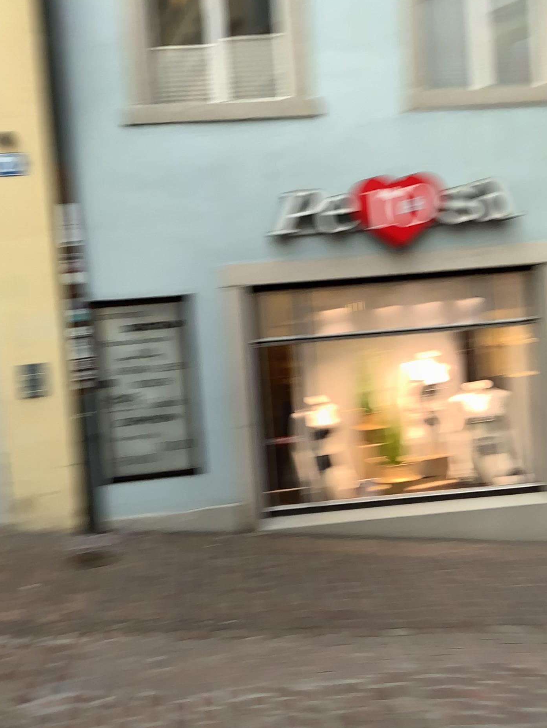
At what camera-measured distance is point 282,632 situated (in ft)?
10.5

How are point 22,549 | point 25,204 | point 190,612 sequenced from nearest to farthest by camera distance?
point 190,612, point 22,549, point 25,204

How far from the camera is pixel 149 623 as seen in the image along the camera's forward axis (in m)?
3.22

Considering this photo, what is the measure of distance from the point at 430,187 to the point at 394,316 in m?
0.99

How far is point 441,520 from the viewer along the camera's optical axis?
15.9 feet

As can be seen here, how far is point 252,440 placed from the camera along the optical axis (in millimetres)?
4725

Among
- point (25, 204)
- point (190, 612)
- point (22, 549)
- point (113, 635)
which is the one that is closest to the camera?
point (113, 635)

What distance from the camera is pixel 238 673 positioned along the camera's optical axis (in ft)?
9.15

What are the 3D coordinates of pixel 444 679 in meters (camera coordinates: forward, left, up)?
(2.82, -0.76, -1.40)

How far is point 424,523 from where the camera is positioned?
484cm

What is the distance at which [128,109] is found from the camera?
453 cm

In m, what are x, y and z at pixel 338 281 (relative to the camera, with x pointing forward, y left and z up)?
(4.77, -0.49, 0.63)

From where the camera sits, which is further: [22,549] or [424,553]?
[424,553]

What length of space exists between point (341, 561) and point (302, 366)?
1.50 meters

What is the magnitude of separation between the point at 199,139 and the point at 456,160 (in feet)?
6.24

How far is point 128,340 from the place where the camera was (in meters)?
4.62

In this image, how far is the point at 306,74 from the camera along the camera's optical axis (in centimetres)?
461

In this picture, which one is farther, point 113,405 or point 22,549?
point 113,405

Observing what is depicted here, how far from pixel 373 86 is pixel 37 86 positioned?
2.41 metres

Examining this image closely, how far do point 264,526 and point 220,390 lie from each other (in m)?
1.07

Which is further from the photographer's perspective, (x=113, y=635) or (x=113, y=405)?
(x=113, y=405)

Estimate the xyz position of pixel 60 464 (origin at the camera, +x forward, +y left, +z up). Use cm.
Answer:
(453, 153, -72)

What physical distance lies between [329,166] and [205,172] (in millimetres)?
915
